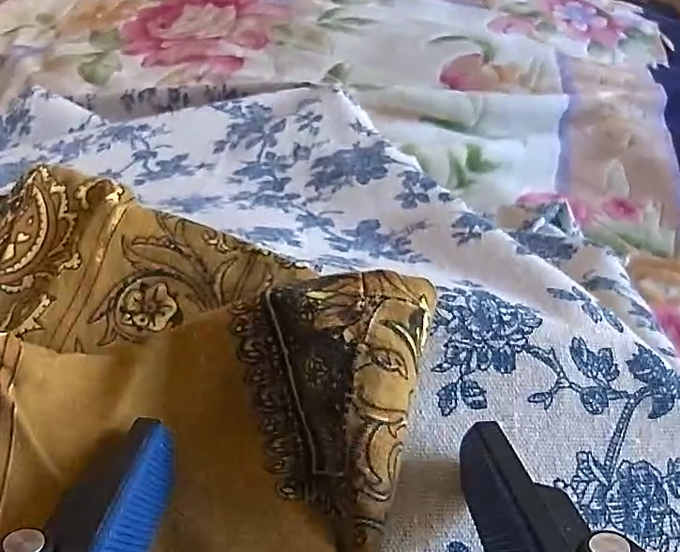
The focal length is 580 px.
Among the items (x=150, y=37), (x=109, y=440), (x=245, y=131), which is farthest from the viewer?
(x=150, y=37)

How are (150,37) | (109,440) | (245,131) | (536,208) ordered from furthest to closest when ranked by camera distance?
(150,37) > (536,208) > (245,131) > (109,440)

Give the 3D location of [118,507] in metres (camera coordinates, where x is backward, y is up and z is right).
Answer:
(-0.080, -0.036, -0.035)

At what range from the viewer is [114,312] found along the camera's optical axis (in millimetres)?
133

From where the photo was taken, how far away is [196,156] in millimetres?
328

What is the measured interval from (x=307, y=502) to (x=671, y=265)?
516mm

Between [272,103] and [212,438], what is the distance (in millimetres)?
299

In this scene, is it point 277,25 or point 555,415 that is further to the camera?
point 277,25

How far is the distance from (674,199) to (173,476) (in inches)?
24.40

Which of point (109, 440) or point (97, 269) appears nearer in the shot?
point (109, 440)

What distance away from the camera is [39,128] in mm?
448

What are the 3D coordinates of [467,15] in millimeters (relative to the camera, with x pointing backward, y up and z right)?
(-820, 407, 202)

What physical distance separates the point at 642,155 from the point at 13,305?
0.67 m

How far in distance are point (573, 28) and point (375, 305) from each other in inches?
35.19

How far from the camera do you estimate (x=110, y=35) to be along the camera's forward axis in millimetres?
783

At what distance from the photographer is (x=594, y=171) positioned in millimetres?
585

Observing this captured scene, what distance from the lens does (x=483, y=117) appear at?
637 millimetres

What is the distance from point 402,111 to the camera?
2.104 feet

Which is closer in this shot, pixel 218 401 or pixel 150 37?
pixel 218 401

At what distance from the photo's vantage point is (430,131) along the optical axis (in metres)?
0.61

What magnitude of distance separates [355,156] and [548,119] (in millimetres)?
441

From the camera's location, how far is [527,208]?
0.53m

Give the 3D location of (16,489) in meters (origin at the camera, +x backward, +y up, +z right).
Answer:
(-0.091, -0.040, -0.061)
